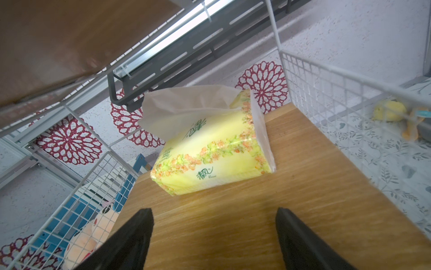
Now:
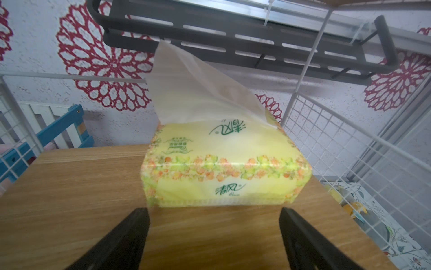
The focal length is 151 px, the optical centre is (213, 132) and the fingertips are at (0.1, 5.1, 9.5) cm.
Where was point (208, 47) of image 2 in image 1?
[180, 69]
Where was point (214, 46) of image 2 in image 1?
[183, 66]
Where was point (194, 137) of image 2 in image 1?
[175, 145]
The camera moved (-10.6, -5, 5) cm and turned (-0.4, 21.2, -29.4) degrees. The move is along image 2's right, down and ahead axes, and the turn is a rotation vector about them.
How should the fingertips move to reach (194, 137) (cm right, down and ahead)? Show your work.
Same point in image 1: (175, 145)
Lens distortion: small
Corrected for the turn = (175, 145) rotated by (0.4, -21.2, 29.4) degrees = (107, 106)
Parallax in x = 107 − 194 = -87 px
Pixels from centre = 107 − 213 = -106 px
Depth = (focal length × move right − pixels from centre × move ahead) / parallax = (151 × (-10.6) − (-106) × 5) / (-87) = (-1600.6 − (-530)) / (-87) = -1070.6 / (-87) = 12.3 cm
Right of the camera = (x − centre x) × depth / focal length = (194 − 213) × 12.3 / 151 = -1.5 cm
Down from the camera = (y − centre y) × depth / focal length = (137 − 132) × 12.3 / 151 = 0.4 cm
From the fingertips = (right, down, depth) − fingertips = (-1.5, 0.4, 12.3) − (0.1, 5.1, 9.5) = (-1.6, -4.7, 2.8) cm
Between the fingers? no
